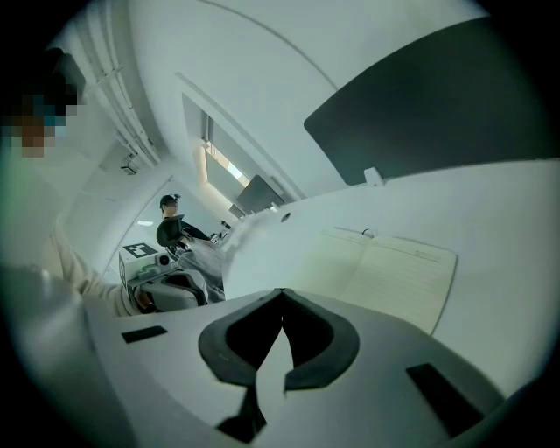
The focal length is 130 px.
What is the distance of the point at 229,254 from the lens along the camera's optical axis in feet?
3.385

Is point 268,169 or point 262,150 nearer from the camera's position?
point 262,150

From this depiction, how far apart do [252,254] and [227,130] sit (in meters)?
0.723

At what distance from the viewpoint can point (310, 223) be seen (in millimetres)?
471

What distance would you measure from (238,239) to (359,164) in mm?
1088

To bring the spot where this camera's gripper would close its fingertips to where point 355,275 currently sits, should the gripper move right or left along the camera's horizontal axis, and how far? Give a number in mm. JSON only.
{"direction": "right", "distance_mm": 144}

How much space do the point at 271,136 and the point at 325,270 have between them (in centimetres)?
60.9

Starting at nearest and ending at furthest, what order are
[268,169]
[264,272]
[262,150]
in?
[264,272], [262,150], [268,169]

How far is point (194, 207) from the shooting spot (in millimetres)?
2383

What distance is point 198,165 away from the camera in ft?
5.379

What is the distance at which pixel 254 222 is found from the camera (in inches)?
45.36

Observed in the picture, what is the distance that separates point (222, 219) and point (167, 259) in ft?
8.732

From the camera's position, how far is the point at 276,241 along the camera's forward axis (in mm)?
580

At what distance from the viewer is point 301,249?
1.329 ft

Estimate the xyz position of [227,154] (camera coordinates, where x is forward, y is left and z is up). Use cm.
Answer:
(125.9, 58.8, 76.8)

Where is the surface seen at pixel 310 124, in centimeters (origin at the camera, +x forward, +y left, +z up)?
(29.9, -7.4, 27.1)

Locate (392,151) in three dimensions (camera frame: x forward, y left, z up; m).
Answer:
(0.229, -0.254, 0.171)

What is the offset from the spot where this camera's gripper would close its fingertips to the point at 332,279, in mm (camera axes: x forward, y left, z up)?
(148, -110, -60)

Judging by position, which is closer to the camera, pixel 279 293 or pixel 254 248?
pixel 279 293

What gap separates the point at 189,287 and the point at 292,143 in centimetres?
60.8

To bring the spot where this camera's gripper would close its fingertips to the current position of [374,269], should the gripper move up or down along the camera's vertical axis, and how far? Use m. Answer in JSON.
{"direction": "down", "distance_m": 0.023}

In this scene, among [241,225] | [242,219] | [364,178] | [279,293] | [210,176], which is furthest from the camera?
[210,176]

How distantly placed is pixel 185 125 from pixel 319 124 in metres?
1.262

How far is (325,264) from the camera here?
29.5 centimetres

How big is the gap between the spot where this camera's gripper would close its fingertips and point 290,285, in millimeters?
248

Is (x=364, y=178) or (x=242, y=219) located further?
(x=242, y=219)

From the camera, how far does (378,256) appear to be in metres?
0.207
